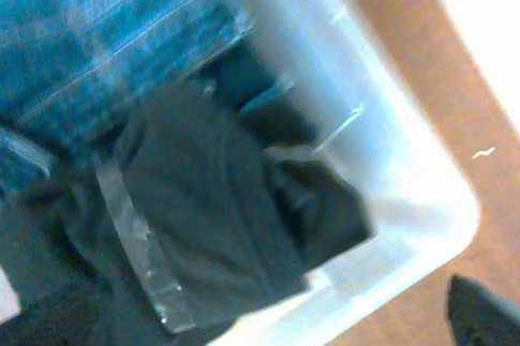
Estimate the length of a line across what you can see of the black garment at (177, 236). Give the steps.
True size ≈ 11.1 cm
Opposite edges: (115, 149), (235, 317)
Size in pixels = sqrt((235 - 115)^2 + (317 - 149)^2) = 206 px
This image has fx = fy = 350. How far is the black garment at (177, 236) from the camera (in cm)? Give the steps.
Depth = focal length * true size / size in pixels = 350 * 11.1 / 206 = 18.9 cm
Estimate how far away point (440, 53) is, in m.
0.364
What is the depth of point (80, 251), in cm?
17.4
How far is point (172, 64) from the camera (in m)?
0.241
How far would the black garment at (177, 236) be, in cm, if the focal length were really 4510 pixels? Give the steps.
Depth = focal length * true size / size in pixels = 4510 * 11.1 / 206 = 243.0 cm
